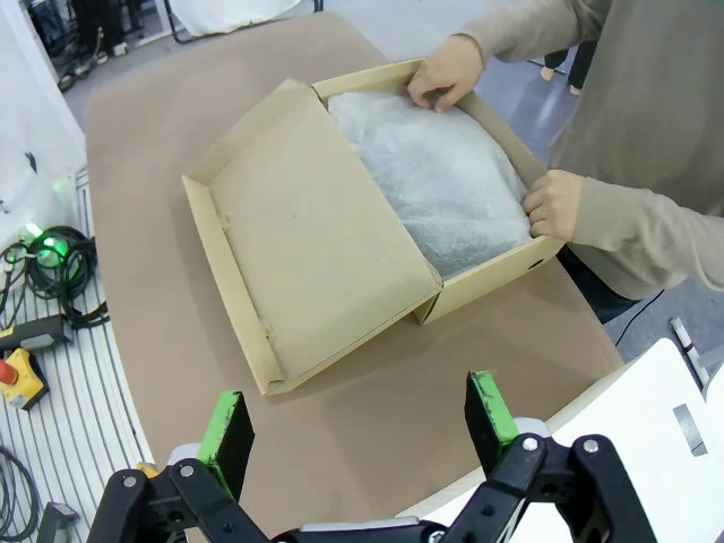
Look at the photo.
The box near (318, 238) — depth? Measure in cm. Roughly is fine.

46

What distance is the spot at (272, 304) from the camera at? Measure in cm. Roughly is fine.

49

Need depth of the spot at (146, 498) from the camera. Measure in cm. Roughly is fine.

8

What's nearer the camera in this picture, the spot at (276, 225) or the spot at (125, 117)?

spot at (276, 225)

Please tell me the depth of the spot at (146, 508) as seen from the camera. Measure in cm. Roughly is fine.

8

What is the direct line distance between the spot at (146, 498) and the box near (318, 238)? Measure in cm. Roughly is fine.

39

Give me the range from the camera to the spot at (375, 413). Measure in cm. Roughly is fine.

45

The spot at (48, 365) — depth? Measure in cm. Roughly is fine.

57

